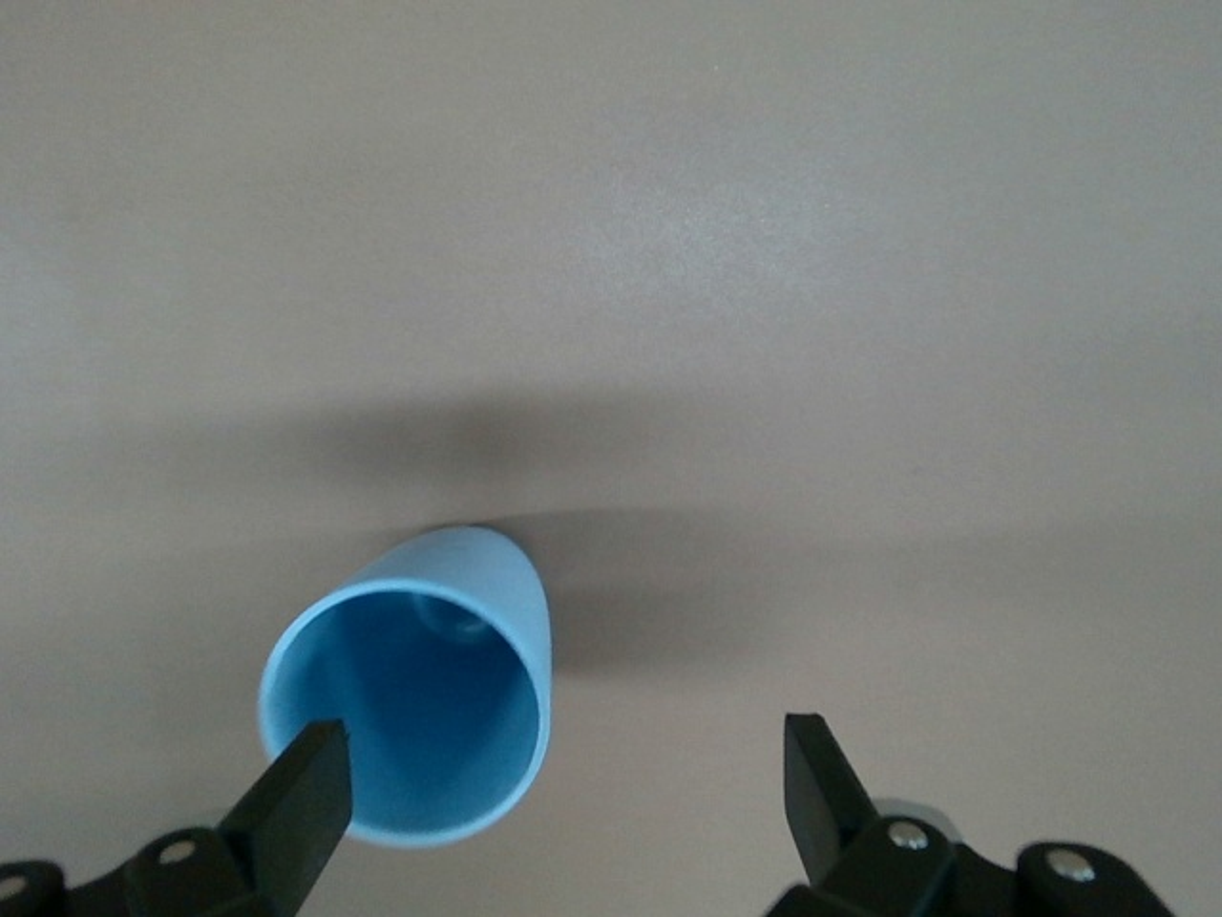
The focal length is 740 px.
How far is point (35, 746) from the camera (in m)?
0.310
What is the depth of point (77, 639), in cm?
30.3
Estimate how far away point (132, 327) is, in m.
0.282
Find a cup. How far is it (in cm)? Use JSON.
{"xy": [426, 650], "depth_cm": 28.9}
